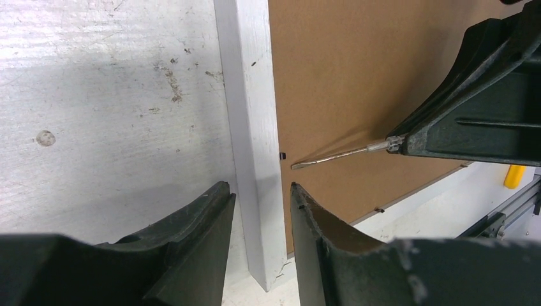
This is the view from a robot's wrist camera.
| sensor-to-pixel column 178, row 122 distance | 15.1 cm. |
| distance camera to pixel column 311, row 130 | 17.7 cm. |
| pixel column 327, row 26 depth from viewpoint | 16.6 cm. |
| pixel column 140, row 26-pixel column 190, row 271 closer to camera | Pixel column 190, row 271. |
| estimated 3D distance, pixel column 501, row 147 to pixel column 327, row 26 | 13.4 cm. |
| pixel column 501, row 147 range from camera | 17.3 cm. |
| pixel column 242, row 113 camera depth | 15.0 cm. |
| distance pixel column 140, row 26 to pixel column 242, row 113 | 6.4 cm. |
